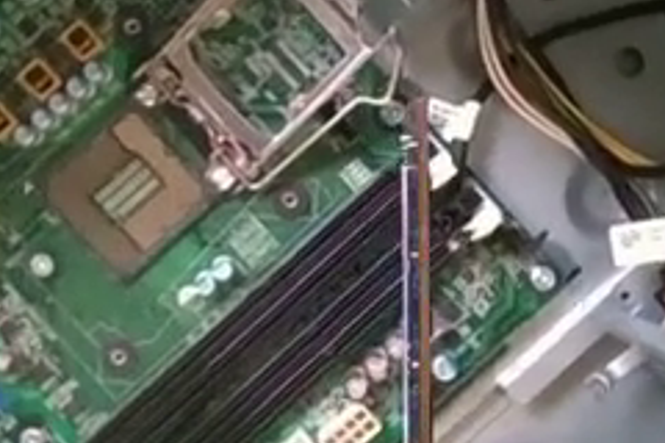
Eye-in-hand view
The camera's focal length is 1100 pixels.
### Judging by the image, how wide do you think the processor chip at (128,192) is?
roughly 0.042 metres

